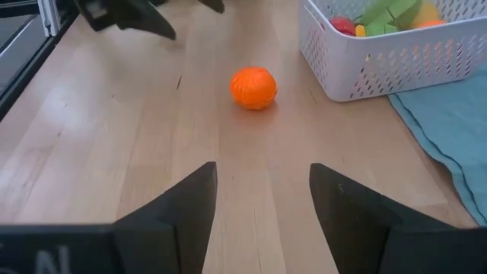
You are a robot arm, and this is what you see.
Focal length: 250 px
<question>Give me the width of the orange at 253,84, please. Round it.</question>
<answer>0.05 m.</answer>
<question>Estimate how far from the lens the orange at 253,84 is. Round it.</question>
<answer>0.26 m.</answer>
